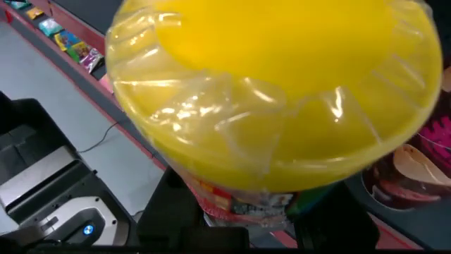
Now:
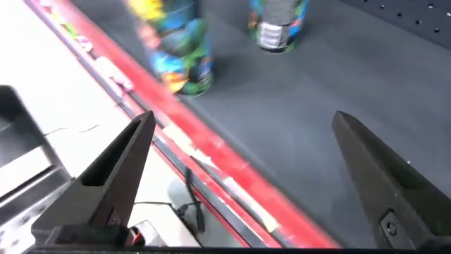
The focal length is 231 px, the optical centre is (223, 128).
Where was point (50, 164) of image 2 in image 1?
[73, 159]
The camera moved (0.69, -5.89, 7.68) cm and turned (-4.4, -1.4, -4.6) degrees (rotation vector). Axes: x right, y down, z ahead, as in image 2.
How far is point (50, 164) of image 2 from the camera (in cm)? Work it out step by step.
In image 1: (73, 159)
Lens distortion: small
Corrected for the turn = (73, 159) rotated by (4.4, 1.4, 4.6) degrees = (80, 129)
Shift in y = 129 - 164 = -35 px
Pixels from centre = 129 - 128 = 1 px
Depth = (focal length * move down - pixels from centre * move ahead) / shift = (231 * (-5.89) - 1 * 7.68) / (-35) = (-1360.59 - 7.68) / (-35) = -1368.27 / (-35) = 39.1 cm
